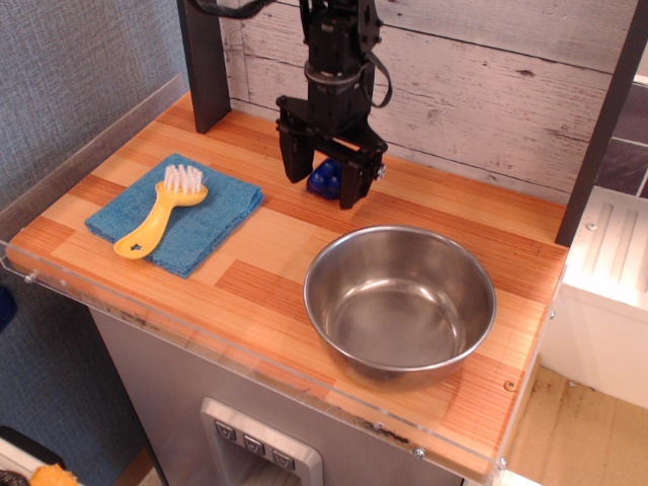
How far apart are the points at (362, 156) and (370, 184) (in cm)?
3.9
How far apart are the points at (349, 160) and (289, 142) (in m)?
0.056
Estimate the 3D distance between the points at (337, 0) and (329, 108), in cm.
9.2
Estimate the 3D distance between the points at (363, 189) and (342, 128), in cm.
6.0
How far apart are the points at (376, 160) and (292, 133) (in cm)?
7.5
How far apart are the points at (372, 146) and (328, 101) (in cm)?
4.5
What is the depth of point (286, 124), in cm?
48.6
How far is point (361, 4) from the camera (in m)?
0.384
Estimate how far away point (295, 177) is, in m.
0.516
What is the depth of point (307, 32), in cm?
42.2
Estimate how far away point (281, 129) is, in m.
0.485
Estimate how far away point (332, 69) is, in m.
0.422
